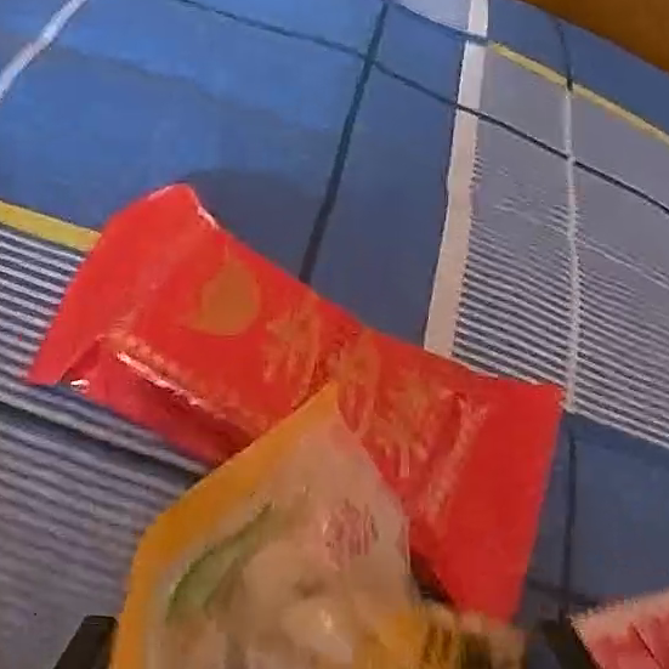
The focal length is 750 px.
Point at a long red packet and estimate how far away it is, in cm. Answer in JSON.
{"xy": [181, 332], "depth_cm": 14.8}
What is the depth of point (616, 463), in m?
0.190
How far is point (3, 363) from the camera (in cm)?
14.8
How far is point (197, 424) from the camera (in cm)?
14.6
